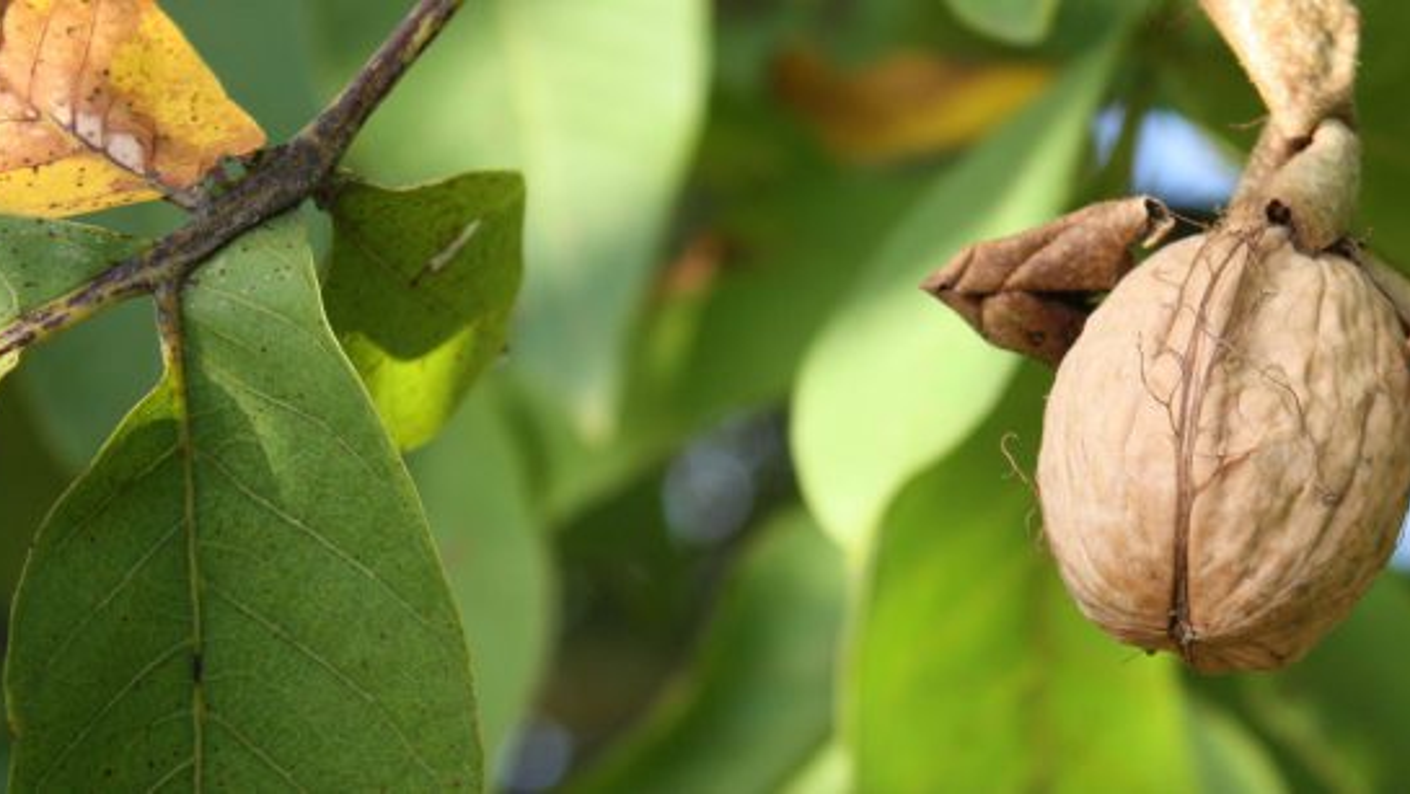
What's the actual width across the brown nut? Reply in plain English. Edge to edge, the brown nut spans 3.3 cm.
